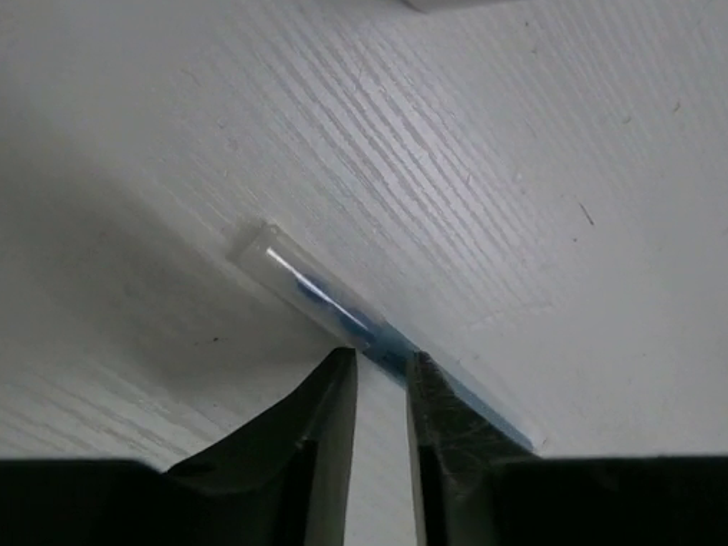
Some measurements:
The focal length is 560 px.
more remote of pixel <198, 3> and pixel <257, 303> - Pixel <257, 303>.
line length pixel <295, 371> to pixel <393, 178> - 2.3in.
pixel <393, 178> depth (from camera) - 5.7in.
